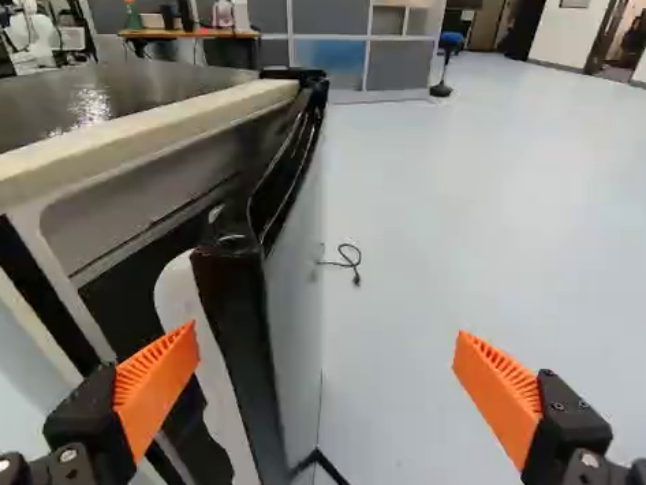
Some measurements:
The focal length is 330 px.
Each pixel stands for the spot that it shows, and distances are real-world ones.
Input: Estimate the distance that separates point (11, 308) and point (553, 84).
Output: About 7.12 meters apart.
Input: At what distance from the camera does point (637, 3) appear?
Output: 5.56 meters.
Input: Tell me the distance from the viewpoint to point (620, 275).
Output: The depth is 1.43 meters.
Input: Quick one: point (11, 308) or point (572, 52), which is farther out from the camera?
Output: I'd go with point (572, 52).
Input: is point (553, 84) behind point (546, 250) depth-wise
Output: Yes.
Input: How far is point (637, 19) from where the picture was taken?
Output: The camera is 5.64 meters from point (637, 19).
